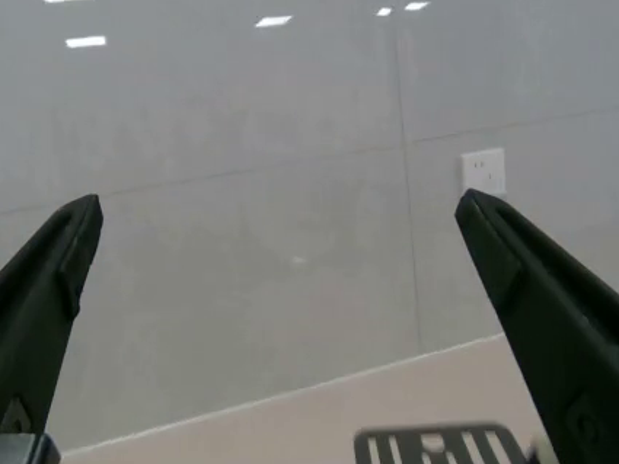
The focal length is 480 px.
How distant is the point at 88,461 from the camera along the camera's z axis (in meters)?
0.65

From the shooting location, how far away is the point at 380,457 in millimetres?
348

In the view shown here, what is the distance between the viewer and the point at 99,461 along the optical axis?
0.65 metres

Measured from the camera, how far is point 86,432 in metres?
0.67
